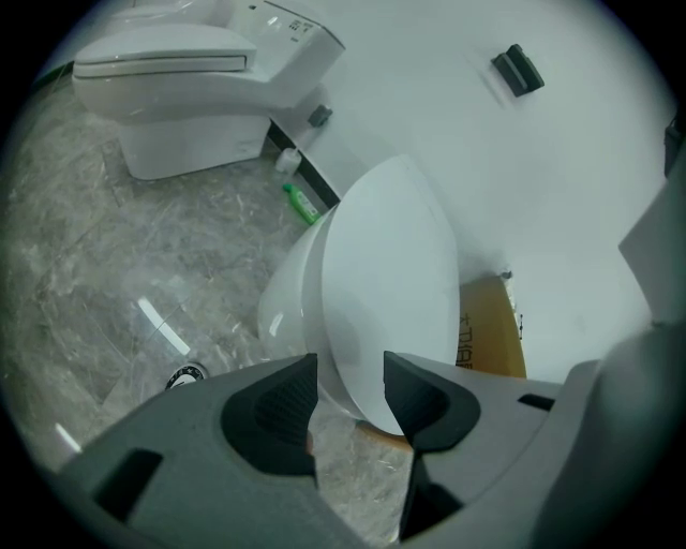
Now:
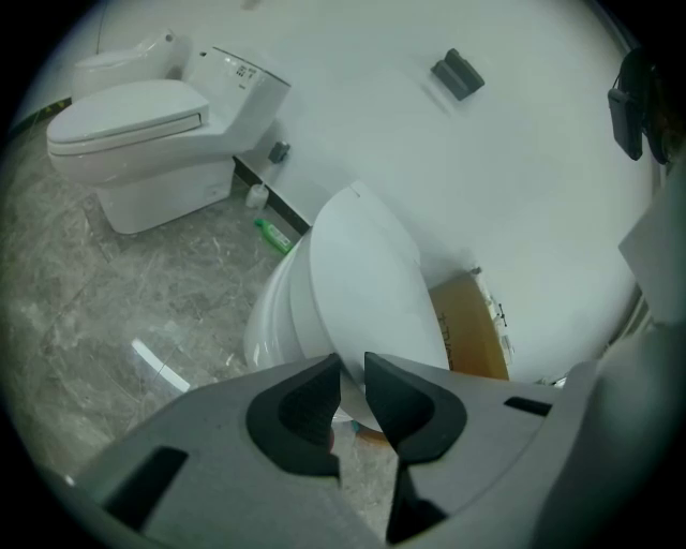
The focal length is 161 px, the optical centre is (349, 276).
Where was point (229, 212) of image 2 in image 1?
[257, 173]
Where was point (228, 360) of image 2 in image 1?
[235, 328]
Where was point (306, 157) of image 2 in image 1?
[347, 125]
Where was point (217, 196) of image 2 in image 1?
[246, 155]
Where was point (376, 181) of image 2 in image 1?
[421, 161]
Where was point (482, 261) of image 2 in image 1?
[513, 264]
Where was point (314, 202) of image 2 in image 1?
[348, 175]
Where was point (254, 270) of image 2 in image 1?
[276, 236]
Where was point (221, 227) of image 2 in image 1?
[246, 186]
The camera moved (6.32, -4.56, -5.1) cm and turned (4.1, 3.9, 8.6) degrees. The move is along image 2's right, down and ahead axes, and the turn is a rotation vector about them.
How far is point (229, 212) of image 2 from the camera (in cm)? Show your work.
Same point in image 1: (257, 173)
Lens distortion: too large to triangulate
Depth ≈ 65.9 cm
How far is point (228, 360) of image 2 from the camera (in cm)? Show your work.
Same point in image 1: (235, 328)
Lens distortion: too large to triangulate
Depth ≈ 43.3 cm
